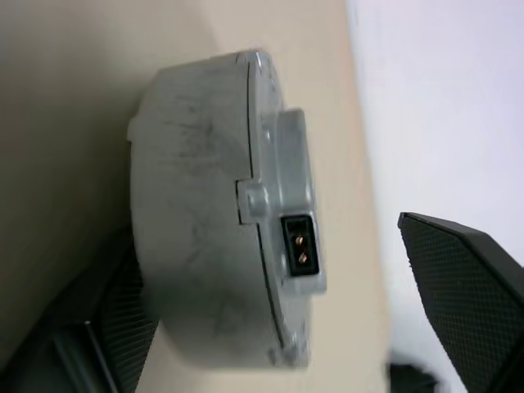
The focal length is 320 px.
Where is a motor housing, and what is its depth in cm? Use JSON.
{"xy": [196, 246], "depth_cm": 6.3}
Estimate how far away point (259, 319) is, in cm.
6.6
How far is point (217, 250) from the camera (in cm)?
6.3
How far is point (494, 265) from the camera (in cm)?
6.4
